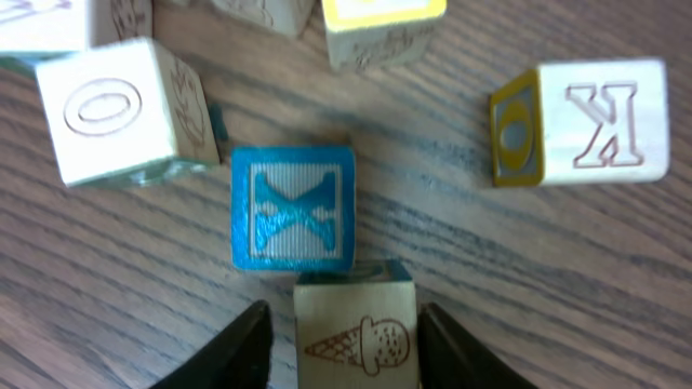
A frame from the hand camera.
Where is the blue-faced block at (292, 182) left-right relative to the gripper fingers, and how far? left: 12 millimetres
Give me the range from the camera to the blue-faced block at (292, 182). 83 millimetres
